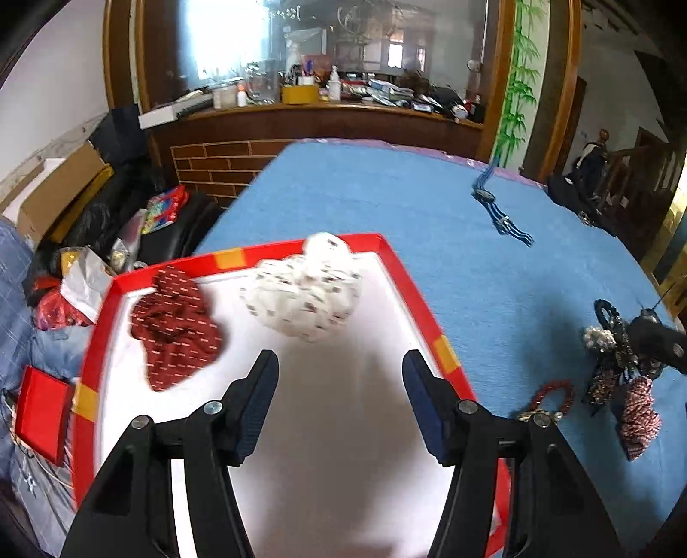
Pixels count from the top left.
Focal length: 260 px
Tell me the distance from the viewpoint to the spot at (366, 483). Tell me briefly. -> The camera is 122 mm from the spot at (366, 483).
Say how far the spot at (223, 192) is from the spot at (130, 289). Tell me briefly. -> It comes to 795 mm.
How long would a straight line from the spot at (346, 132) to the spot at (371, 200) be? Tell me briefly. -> They're about 435 mm apart.
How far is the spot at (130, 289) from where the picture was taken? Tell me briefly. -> Roughly 196 mm from the viewpoint.
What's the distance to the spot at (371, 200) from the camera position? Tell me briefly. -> It's about 355 mm away.
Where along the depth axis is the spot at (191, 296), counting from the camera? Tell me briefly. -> The camera is 168 mm from the spot at (191, 296).
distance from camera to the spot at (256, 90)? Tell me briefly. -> 591 mm.
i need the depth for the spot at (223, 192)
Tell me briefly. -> 867 mm from the camera.
